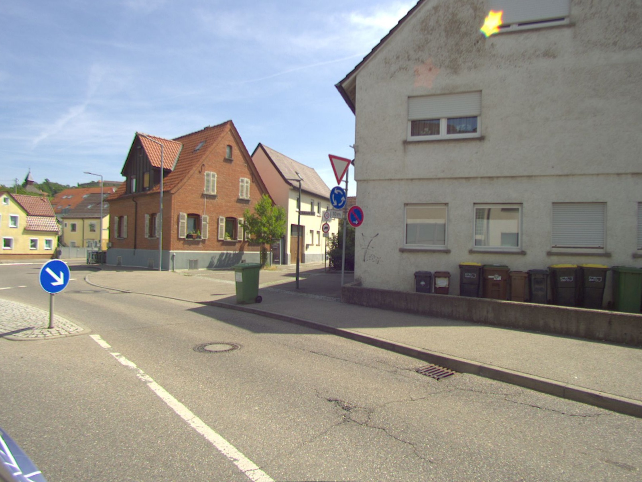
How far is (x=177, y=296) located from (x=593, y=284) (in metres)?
12.3

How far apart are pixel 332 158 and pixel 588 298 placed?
6955 mm

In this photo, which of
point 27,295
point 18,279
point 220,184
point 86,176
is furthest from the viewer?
point 86,176

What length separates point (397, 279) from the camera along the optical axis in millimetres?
11488

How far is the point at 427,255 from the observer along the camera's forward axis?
11.3 meters

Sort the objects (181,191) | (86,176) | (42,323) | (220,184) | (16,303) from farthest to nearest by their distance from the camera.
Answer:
(86,176) → (220,184) → (181,191) → (16,303) → (42,323)

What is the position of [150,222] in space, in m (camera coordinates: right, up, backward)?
(-10.99, 1.17, -25.69)

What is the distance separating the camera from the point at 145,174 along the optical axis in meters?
26.5

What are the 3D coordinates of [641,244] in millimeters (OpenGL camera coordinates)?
(7843, -77, -9858)

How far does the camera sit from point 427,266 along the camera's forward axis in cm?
1123

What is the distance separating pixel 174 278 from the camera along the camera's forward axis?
2181 centimetres

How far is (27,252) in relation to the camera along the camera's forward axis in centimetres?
4666

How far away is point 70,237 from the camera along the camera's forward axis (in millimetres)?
56122

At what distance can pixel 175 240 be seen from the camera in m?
24.1

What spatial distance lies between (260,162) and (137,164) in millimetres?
9477

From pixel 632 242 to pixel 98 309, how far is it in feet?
45.0

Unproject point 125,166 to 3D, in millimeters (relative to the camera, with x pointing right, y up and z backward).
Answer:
(-13750, 5106, -28005)

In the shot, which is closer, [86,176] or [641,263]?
[641,263]

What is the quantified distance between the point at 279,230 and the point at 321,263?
11.2m

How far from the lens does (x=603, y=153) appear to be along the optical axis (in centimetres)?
1003

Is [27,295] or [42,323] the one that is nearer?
[42,323]

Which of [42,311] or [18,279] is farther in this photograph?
[18,279]

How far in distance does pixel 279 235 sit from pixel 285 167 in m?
10.6
